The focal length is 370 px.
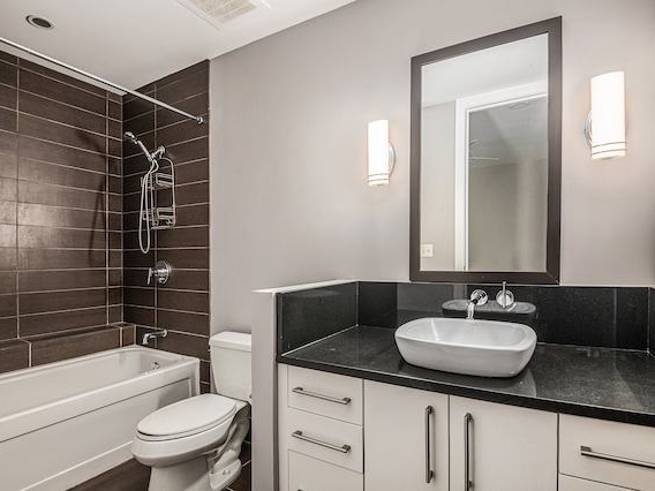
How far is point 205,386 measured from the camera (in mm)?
2542

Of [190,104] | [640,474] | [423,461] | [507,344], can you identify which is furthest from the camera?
[190,104]

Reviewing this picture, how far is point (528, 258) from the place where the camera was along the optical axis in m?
1.54

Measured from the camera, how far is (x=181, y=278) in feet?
8.78

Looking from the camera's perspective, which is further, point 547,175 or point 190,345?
point 190,345

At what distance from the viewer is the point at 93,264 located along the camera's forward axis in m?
2.92

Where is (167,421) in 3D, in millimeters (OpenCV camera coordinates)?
(-741, 817, 1736)

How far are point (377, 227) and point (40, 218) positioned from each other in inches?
93.2

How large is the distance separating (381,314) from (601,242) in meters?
0.97

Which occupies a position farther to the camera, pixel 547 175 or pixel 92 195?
pixel 92 195

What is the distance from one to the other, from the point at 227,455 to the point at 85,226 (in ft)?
6.70

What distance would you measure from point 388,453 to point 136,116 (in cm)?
300

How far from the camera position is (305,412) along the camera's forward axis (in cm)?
136

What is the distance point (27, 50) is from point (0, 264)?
141 centimetres

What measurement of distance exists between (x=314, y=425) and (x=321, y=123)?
1527 millimetres

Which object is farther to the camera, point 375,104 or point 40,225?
point 40,225

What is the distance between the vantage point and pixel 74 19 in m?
2.13

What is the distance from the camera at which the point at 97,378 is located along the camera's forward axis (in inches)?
106

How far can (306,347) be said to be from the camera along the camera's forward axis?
151 cm

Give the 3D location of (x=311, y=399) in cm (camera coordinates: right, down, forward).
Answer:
(-6, 56, 135)

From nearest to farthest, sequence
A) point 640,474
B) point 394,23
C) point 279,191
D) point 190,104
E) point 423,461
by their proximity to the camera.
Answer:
point 640,474
point 423,461
point 394,23
point 279,191
point 190,104

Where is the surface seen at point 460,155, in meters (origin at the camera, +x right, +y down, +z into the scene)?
(0.61, -0.42, 1.70)

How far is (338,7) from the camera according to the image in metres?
2.01
